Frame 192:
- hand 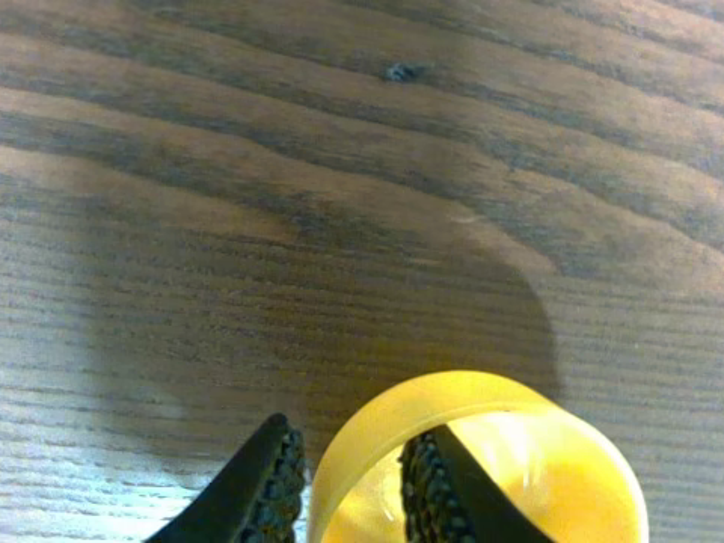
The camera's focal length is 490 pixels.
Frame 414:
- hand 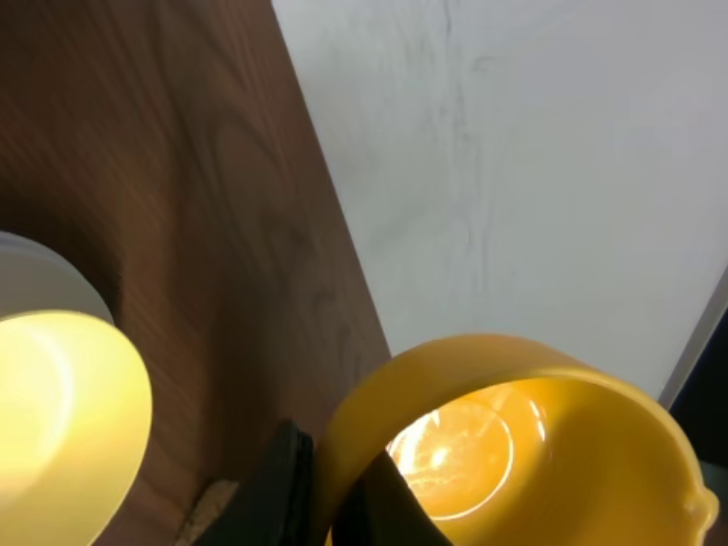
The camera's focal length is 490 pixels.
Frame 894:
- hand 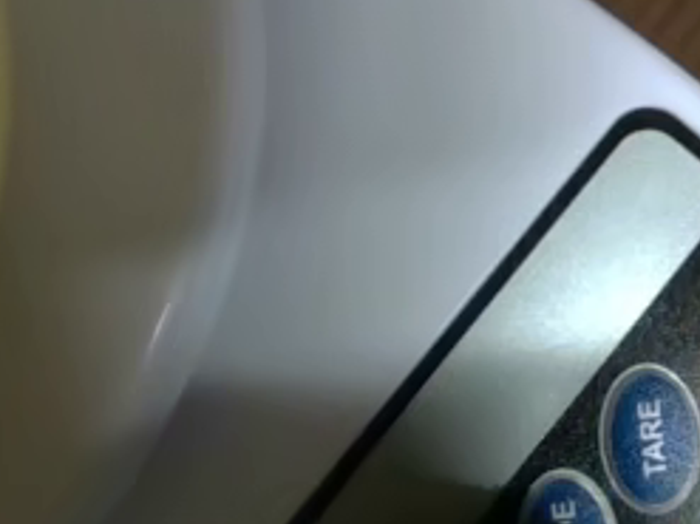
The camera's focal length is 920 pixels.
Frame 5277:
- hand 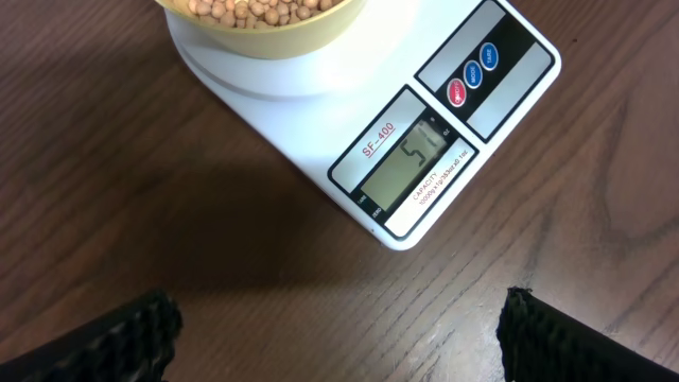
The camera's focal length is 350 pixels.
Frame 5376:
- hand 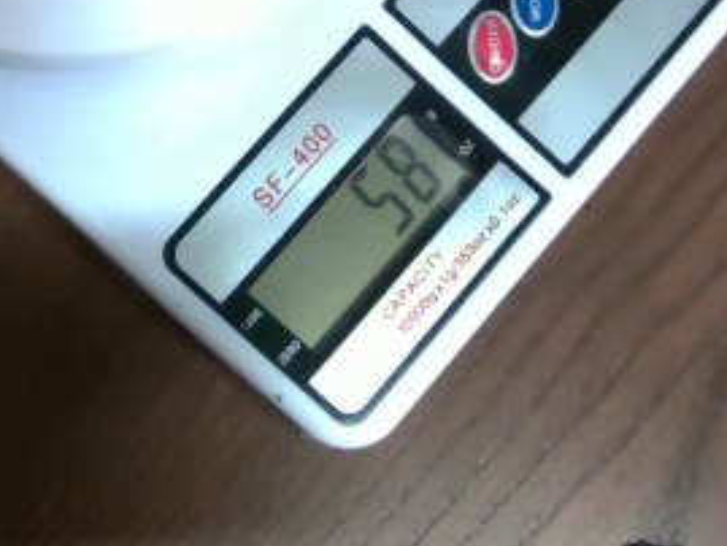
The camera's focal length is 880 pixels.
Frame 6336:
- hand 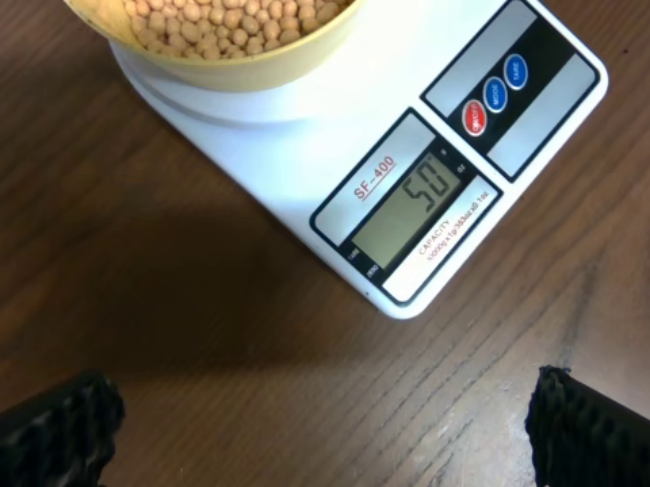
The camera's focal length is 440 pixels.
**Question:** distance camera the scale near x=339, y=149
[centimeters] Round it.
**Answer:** 18 cm

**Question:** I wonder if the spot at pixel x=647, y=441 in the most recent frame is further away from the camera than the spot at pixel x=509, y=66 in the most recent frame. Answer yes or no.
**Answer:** No

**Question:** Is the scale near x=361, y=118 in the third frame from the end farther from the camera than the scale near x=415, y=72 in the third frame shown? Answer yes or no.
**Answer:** Yes

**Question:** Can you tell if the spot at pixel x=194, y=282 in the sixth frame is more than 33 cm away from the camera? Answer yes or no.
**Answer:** No

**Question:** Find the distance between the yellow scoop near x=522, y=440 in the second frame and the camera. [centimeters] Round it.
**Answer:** 11 cm

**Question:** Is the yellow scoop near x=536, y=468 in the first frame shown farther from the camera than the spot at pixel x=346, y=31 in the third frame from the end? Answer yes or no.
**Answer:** No

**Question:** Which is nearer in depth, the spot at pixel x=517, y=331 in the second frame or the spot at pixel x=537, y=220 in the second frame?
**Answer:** The spot at pixel x=537, y=220 in the second frame

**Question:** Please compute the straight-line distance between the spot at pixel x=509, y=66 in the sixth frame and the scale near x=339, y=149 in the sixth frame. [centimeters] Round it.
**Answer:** 9 cm

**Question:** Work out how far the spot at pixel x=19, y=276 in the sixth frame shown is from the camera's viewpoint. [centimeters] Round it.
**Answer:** 19 cm

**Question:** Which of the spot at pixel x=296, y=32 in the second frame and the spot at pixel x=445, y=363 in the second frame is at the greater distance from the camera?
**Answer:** The spot at pixel x=296, y=32 in the second frame

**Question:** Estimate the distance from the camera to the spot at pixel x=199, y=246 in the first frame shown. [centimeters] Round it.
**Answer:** 10 cm

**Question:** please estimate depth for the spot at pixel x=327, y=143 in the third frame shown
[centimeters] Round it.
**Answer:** 10 cm

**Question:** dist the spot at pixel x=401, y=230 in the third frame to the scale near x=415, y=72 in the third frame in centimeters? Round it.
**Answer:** 2 cm

